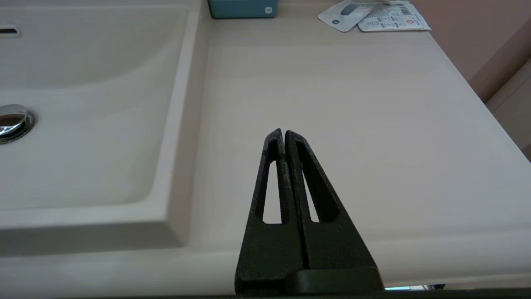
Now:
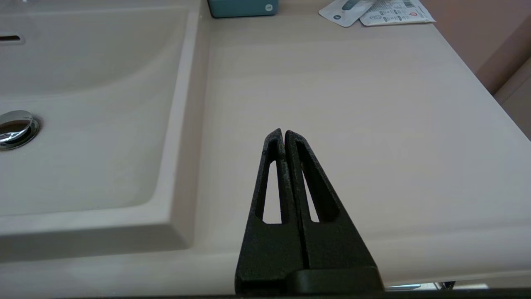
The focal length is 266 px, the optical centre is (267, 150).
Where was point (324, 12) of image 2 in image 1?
[323, 16]
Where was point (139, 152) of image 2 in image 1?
[135, 150]
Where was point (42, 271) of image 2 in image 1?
[35, 267]
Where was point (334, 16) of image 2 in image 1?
[333, 21]
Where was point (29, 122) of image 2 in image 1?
[23, 116]
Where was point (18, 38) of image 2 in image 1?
[15, 31]
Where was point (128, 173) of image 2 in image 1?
[124, 170]
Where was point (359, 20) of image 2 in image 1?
[357, 25]
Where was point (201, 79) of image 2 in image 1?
[200, 79]
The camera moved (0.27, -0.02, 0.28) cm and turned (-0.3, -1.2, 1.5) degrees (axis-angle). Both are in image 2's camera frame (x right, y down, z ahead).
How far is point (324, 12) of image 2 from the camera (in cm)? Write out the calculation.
Match in image 1: (323, 16)
Lens distortion: small
Without the rotation = (323, 16) rotated by (0.3, 1.2, -1.5) degrees = (325, 12)
Parallax in x = 325 - 324 = 1 px, too small to triangulate
Depth by eye ≈ 46.4 cm
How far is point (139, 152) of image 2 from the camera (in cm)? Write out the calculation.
Match in image 1: (135, 150)
Lens distortion: small
Without the rotation = (135, 150) rotated by (0.3, 1.2, -1.5) degrees = (142, 152)
Parallax in x = 142 - 139 = 3 px, too small to triangulate
Depth by eye ≈ 34.0 cm
